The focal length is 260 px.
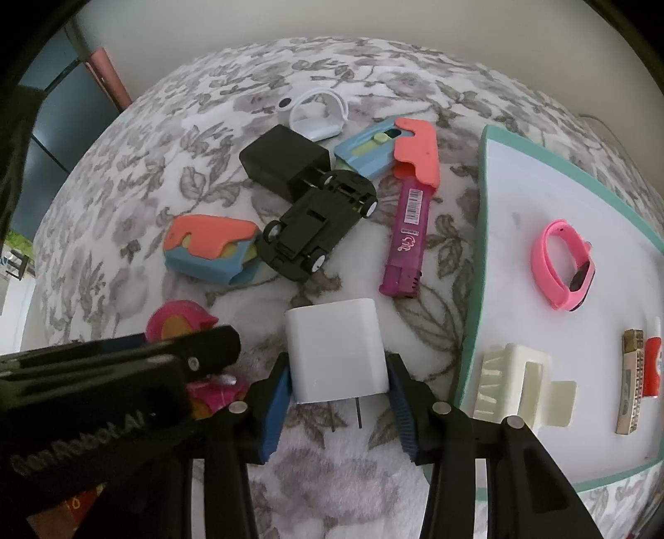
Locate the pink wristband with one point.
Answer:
(567, 270)

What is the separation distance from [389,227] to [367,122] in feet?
0.373

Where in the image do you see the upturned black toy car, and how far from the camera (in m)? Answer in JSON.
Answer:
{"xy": [316, 226], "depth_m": 0.125}

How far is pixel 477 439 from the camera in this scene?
6.2cm

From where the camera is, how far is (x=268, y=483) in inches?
4.23

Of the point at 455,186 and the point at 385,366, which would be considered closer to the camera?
the point at 385,366

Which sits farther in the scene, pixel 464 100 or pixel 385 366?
pixel 464 100

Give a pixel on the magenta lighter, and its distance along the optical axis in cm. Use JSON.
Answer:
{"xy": [409, 232], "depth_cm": 13.4}

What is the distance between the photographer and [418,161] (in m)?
0.142

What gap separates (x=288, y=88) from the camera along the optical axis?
217 millimetres

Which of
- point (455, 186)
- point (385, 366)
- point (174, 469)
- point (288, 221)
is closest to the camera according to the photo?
point (174, 469)

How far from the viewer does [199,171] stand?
190mm

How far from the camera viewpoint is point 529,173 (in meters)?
0.148

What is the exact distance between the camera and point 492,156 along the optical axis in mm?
154

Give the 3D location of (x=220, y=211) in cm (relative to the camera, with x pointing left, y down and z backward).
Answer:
(8.5, -6.0, -16.9)

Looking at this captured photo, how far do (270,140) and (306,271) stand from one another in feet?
0.337

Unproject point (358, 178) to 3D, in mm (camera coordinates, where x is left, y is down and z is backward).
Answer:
(-13, -66, -138)

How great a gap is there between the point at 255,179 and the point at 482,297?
0.163m

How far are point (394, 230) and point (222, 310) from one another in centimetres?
11.1

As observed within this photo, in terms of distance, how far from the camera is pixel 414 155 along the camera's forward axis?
144 mm

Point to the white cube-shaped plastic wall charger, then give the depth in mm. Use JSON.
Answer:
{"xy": [336, 350], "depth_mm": 102}
